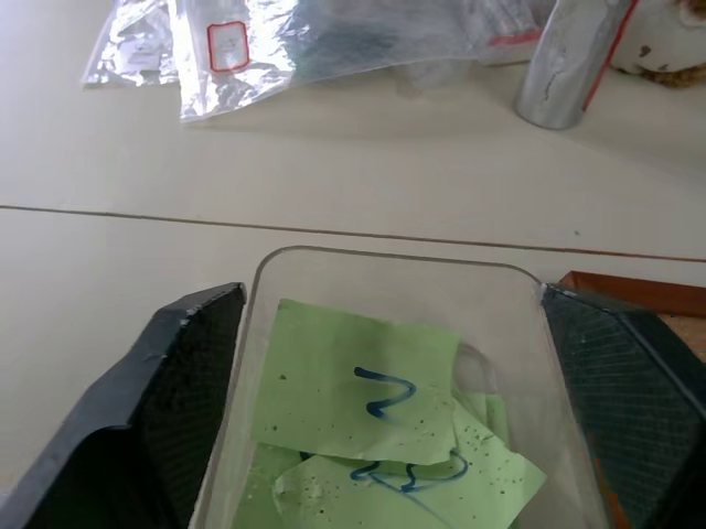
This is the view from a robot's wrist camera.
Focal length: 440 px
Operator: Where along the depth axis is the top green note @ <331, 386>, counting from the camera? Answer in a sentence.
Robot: The camera's distance to the top green note @ <331, 386> comes out to 0.149 m.
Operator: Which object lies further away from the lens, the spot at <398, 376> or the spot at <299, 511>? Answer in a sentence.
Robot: Depth comparison of the spot at <398, 376> and the spot at <299, 511>: the farther is the spot at <398, 376>.
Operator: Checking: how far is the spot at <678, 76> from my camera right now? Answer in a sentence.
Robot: In this image, the depth of the spot at <678, 76> is roughly 0.329 m.
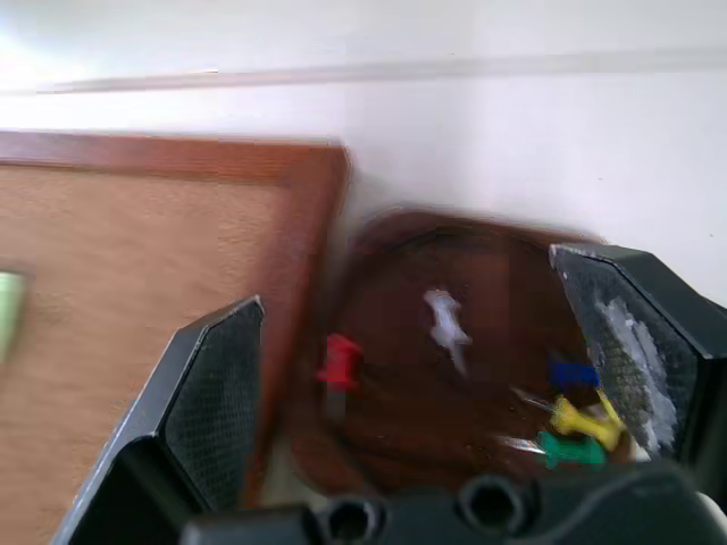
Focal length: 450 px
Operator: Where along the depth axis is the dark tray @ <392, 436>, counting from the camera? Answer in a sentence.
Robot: The camera's distance to the dark tray @ <392, 436> comes out to 0.145 m.
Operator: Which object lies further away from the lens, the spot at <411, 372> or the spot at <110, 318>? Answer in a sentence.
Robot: Depth comparison of the spot at <411, 372> and the spot at <110, 318>: the farther is the spot at <110, 318>.
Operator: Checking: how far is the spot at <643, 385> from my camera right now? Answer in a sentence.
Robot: In this image, the depth of the spot at <643, 385> is roughly 0.070 m.
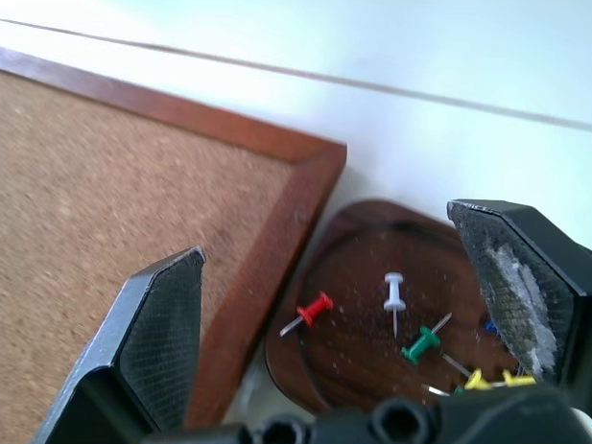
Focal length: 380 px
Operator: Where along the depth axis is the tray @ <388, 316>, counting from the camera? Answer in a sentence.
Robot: The camera's distance to the tray @ <388, 316> comes out to 0.156 m.
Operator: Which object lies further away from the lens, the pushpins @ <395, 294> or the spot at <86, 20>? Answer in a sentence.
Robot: Depth comparison of the pushpins @ <395, 294> and the spot at <86, 20>: the farther is the spot at <86, 20>.
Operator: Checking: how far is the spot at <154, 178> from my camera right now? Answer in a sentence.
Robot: In this image, the depth of the spot at <154, 178> is roughly 0.191 m.
